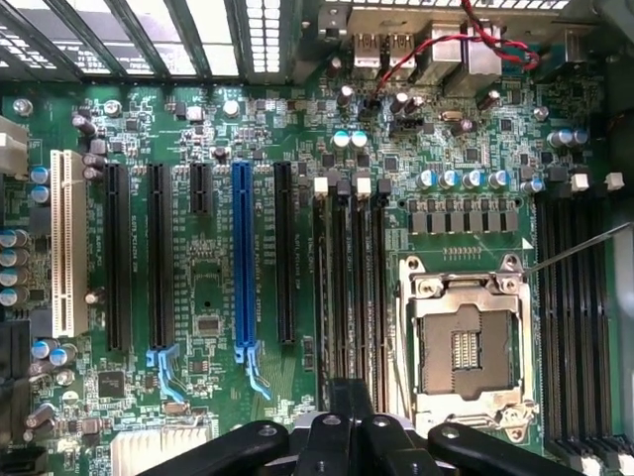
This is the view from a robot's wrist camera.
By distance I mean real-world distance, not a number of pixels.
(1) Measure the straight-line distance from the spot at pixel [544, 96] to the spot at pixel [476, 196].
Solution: 7.1 cm
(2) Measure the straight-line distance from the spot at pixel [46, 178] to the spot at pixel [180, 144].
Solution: 6.4 cm
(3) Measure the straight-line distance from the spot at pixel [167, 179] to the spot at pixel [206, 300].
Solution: 6.3 cm
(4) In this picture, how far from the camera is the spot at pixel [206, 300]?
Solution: 19.7 cm
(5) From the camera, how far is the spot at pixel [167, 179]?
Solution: 19.2 cm
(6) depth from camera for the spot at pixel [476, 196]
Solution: 21.2 cm
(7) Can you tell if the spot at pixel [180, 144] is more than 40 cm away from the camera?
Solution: no
